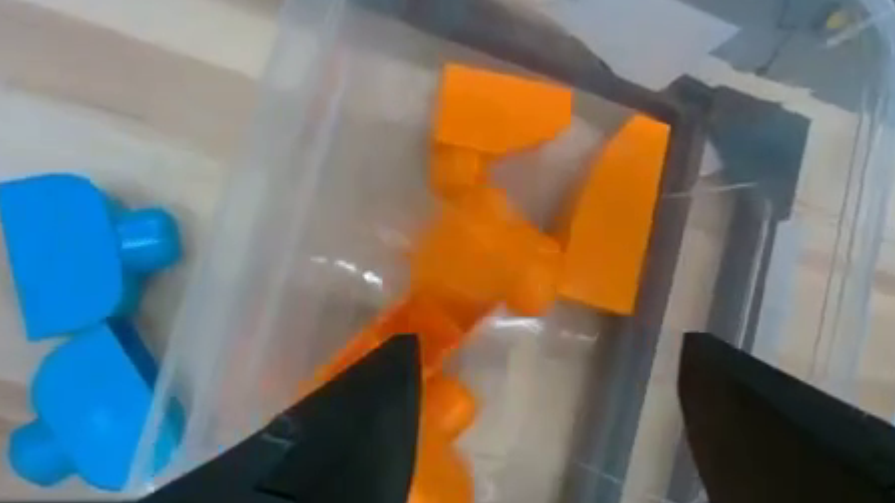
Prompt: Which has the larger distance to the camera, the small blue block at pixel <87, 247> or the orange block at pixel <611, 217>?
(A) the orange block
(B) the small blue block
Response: A

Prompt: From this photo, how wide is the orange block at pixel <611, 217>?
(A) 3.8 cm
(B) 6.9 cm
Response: A

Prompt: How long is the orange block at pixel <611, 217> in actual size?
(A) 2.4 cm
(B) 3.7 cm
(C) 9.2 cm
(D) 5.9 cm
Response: C

